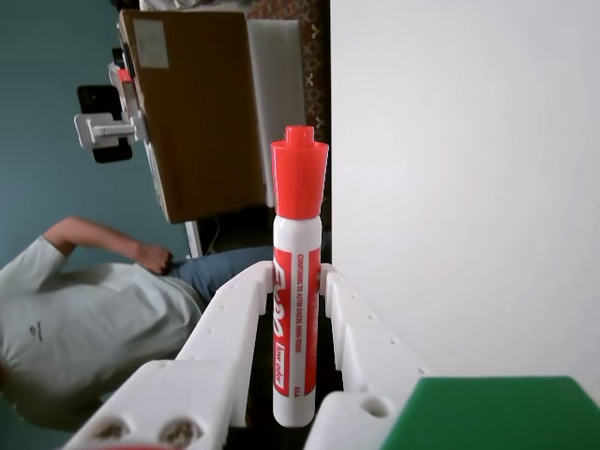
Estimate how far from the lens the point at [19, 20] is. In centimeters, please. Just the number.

254.4

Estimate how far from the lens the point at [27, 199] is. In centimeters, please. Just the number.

287.8

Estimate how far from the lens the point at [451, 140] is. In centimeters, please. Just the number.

29.3

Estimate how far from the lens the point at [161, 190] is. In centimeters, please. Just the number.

80.2

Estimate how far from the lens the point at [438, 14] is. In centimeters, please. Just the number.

27.8

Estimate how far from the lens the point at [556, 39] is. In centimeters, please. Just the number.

20.3

